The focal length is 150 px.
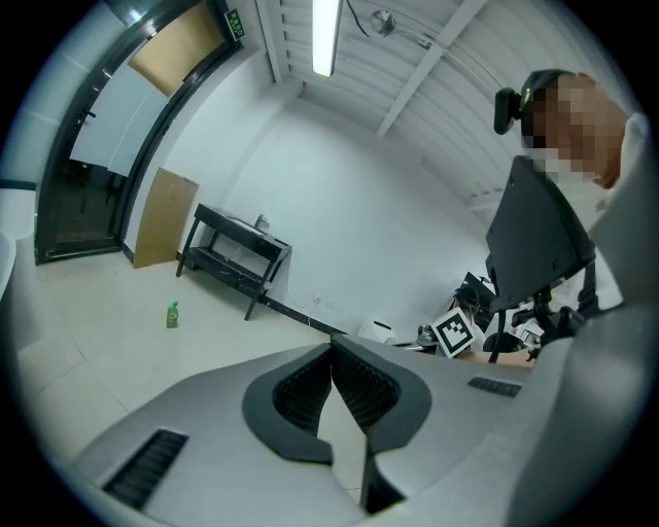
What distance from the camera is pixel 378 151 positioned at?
1.704 m

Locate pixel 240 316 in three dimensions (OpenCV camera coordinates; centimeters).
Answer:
(-93.0, 56.4, 141.0)

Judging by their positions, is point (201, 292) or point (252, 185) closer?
point (201, 292)

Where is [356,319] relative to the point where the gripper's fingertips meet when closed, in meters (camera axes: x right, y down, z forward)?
(0.330, 0.725, 1.882)

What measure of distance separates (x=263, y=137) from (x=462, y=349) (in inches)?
95.33

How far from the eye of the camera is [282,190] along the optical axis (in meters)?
1.693

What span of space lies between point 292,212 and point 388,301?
1.669 metres

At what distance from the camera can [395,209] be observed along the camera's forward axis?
1828 millimetres

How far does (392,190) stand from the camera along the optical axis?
5.873 ft

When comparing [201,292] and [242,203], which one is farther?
[242,203]

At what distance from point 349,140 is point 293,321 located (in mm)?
2402

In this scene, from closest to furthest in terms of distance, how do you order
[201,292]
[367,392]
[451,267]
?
1. [367,392]
2. [201,292]
3. [451,267]

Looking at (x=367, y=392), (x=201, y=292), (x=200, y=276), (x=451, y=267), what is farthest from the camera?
(x=451, y=267)

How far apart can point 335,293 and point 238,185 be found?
181.0 cm

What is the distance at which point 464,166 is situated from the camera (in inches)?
57.84

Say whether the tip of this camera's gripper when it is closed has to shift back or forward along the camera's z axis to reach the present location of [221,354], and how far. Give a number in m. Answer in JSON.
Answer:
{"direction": "forward", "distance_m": 0.786}

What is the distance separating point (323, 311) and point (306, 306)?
0.234m

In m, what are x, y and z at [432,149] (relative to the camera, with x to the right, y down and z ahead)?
(1.326, -1.465, 1.558)

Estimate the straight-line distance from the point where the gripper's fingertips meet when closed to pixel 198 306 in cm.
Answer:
166.2

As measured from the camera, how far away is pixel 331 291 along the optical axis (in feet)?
6.255

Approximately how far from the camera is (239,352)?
39.67 inches

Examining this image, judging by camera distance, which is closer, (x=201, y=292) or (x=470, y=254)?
(x=201, y=292)

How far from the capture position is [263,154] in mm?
1605

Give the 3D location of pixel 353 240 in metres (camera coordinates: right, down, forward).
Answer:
(0.266, -0.254, 1.839)

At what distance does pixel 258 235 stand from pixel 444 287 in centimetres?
258.0

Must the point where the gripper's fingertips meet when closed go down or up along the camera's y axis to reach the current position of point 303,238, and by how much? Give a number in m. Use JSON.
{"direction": "up", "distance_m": 0.326}

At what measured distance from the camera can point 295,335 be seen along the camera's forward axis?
1622 mm
